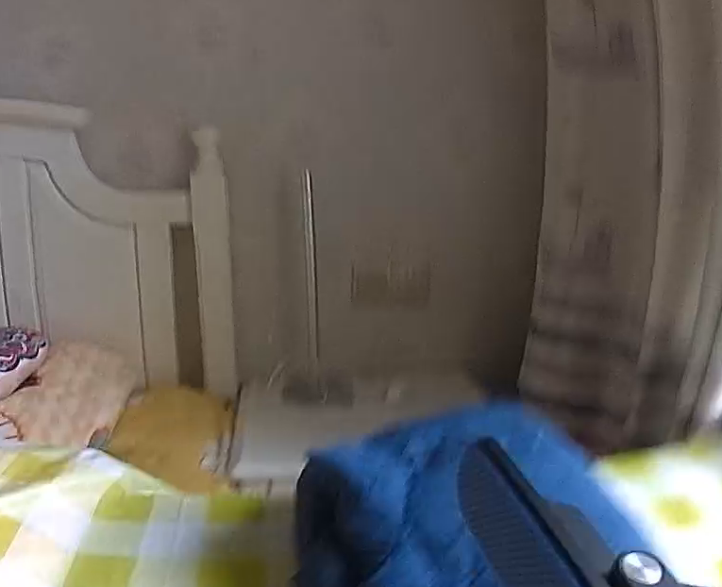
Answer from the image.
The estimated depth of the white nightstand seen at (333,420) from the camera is 108.0 cm.
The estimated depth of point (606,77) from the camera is 95.0 cm.
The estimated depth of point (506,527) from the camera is 9.7 cm.
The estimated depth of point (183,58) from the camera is 111.2 cm.
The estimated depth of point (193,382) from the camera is 123.2 cm.
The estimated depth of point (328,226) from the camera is 123.1 cm.
